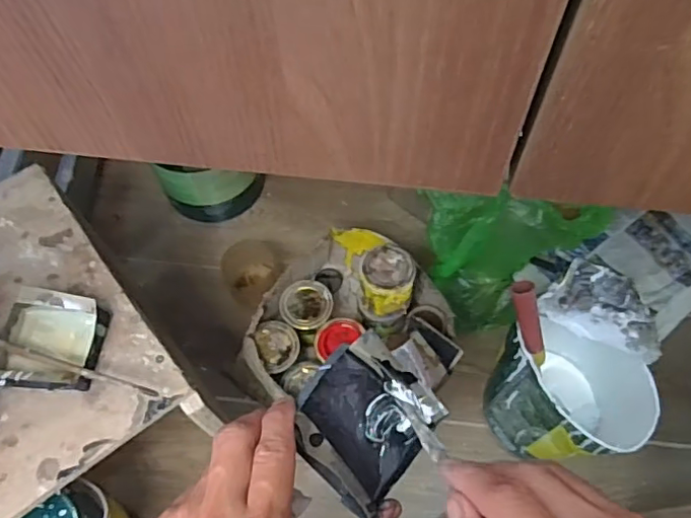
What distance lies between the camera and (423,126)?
0.843 ft

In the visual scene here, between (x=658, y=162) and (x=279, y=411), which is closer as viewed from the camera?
(x=658, y=162)

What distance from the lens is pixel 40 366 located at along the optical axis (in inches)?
20.52

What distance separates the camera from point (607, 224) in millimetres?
807

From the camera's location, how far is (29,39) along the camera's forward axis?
0.242m

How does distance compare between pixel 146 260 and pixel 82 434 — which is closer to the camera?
pixel 82 434

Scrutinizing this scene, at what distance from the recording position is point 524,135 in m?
0.254

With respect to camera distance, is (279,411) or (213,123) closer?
(213,123)

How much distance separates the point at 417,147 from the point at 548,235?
1.665 ft

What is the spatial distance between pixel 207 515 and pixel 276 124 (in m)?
0.183

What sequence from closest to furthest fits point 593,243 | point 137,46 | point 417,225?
point 137,46
point 593,243
point 417,225

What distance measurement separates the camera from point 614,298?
587 millimetres

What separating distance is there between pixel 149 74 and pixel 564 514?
0.250 metres

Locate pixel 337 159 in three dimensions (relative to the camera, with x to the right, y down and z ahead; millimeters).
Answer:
(-3, -47, 284)

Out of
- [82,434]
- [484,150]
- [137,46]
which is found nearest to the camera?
[137,46]

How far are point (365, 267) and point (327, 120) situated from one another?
0.481 metres

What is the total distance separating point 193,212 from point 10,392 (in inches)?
18.76

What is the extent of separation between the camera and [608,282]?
59.3 cm

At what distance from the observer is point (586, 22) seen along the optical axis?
19.8 cm

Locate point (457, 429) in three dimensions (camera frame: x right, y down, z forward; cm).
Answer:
(16.6, 25.1, 83.9)

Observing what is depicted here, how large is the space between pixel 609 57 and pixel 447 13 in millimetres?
62

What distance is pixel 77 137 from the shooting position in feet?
0.979

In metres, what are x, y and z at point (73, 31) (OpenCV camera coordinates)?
(-0.104, -0.087, 0.237)
